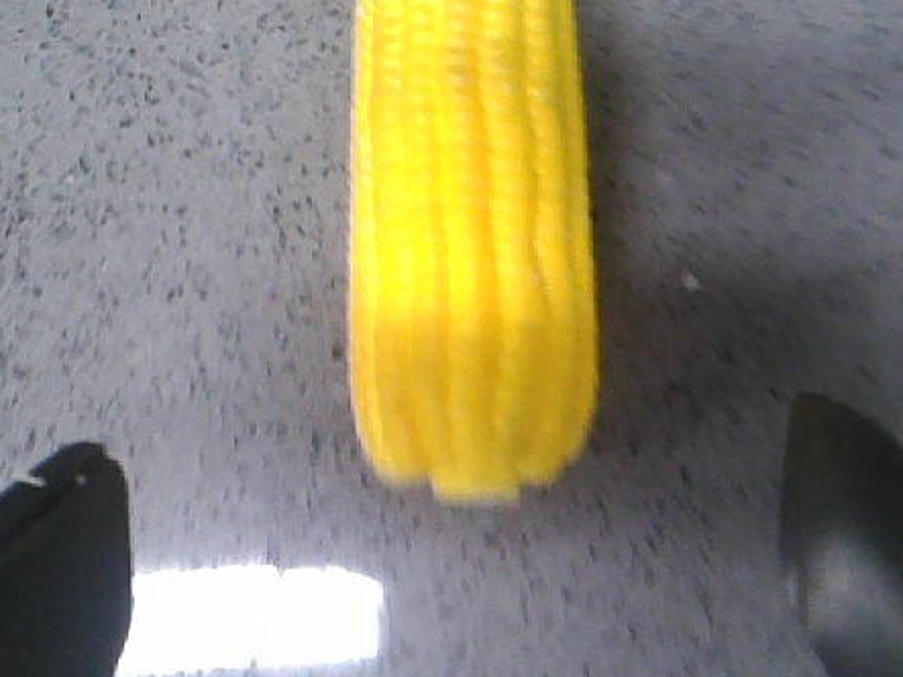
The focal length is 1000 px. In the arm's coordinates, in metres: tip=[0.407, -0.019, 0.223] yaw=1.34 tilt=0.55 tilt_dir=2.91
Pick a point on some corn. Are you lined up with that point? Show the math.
Corn: at (475, 355)
Spot straight below the gripper: (468, 480)
Offset right in the picture: about 0.002 m
Offset up in the picture: about 0.023 m
Picture right, in the arm's axes = (cos(yaw), sin(yaw)) = (cos(1.34), sin(1.34)) = (0.229, 0.973)
Picture up, in the arm's axes = (-sin(yaw), cos(yaw)) = (-0.973, 0.229)
Move = offset right * picture right + offset up * picture up = 0.002 * (0.229, 0.973) + 0.023 * (-0.973, 0.229) = (-0.022, 0.007) m
New position = tip + move = (0.407, -0.019) + (-0.022, 0.007) = (0.385, -0.012) m
Distance to move = sqrt((-0.022)^2 + 0.007^2) = 0.023 m
Lined up (within 0.02 m)? 0.023 >= 0.02, so no
